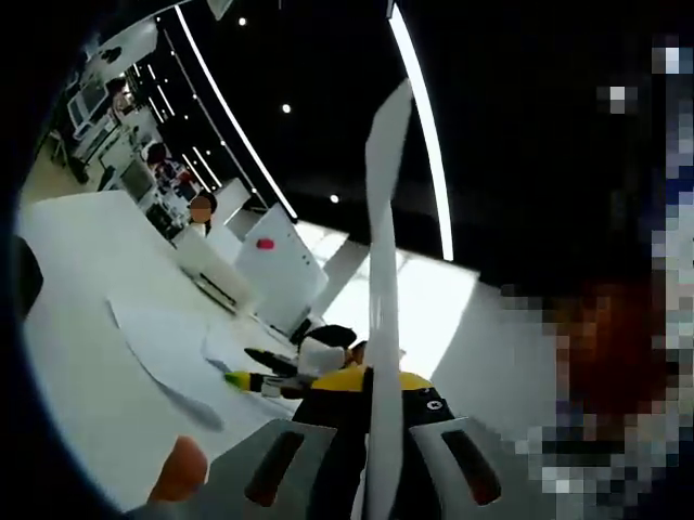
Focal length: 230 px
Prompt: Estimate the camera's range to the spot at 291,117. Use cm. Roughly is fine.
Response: 265 cm.

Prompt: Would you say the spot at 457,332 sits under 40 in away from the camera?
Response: No.

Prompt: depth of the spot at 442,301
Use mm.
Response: 2676 mm.

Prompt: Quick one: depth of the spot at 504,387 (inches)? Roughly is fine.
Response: 66 in.

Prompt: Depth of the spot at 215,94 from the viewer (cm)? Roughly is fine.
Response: 283 cm.

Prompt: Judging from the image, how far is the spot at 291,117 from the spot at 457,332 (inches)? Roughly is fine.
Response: 139 in.

